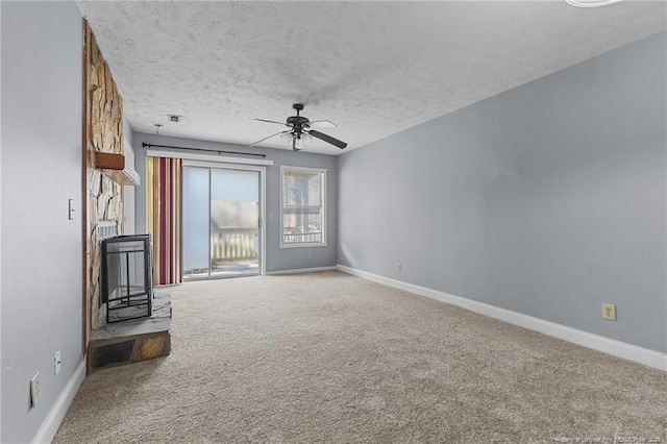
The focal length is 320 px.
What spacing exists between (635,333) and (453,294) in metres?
1.76

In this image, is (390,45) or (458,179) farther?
(458,179)

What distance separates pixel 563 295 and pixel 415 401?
76.4 inches

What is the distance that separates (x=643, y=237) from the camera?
7.88ft

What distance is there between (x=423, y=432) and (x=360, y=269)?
428 cm

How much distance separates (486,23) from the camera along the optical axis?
2180 mm

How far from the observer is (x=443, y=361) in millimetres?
2412

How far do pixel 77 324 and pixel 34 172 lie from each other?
111 centimetres

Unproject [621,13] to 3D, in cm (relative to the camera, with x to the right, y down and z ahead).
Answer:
(190, -138, 208)

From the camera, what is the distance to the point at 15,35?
1261 mm

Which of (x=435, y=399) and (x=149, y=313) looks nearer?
(x=435, y=399)

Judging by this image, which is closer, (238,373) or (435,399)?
(435,399)

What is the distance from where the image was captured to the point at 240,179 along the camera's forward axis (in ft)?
19.2

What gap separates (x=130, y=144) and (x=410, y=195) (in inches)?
164

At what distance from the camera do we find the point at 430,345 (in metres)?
2.71

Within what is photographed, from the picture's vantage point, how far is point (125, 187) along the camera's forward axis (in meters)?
4.29

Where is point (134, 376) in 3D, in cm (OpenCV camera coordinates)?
(-138, 108, 219)

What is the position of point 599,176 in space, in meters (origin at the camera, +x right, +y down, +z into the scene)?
(2.22, -0.38, 2.63)

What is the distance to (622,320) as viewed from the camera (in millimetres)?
2502

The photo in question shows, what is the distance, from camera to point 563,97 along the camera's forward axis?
9.40ft

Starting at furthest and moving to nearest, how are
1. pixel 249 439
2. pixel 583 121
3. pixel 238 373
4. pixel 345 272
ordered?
1. pixel 345 272
2. pixel 583 121
3. pixel 238 373
4. pixel 249 439

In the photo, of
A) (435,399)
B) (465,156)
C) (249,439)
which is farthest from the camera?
(465,156)

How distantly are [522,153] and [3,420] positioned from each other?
13.1 ft
